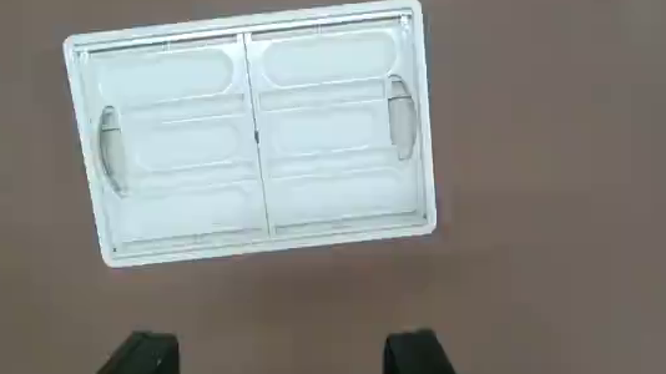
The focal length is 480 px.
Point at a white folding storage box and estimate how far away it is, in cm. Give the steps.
Position in the image: (275, 130)
Edges: (82, 151), (428, 114)
Apparent size = √((428 − 82)² + (151 − 114)²) = 348 px
True size ≈ 42.0 cm
Distance from the camera = focal length × true size ÷ apparent size = 480 × 42.0 ÷ 348 = 57.9 cm
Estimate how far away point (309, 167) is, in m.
0.60
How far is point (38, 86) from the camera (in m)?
0.61
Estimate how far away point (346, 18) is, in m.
0.57
